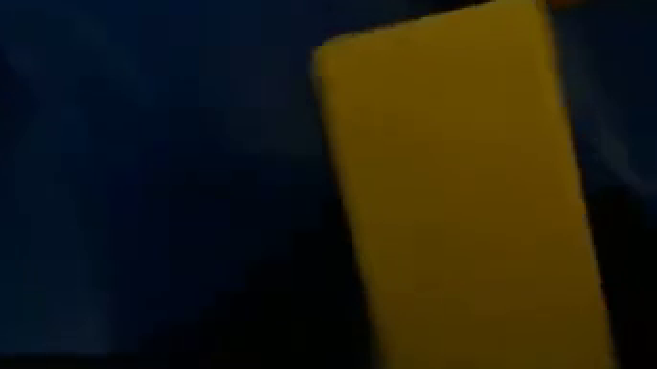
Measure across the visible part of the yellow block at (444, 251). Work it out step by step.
Real size ~ 2.8 cm
Edge pixels: (361, 269), (586, 223)
Size in pixels = sqrt((586 - 361)**2 + (269 - 223)**2) = 230 px
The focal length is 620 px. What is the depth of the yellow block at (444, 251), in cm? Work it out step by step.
Distance = focal length * real size / size in pixels = 620 * 2.8 / 230 = 7.5 cm
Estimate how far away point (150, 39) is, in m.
0.099
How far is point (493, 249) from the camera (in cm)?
7.4
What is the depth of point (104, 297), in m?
0.101
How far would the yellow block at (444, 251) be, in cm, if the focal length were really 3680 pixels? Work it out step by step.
Distance = focal length * real size / size in pixels = 3680 * 2.8 / 230 = 44.8 cm
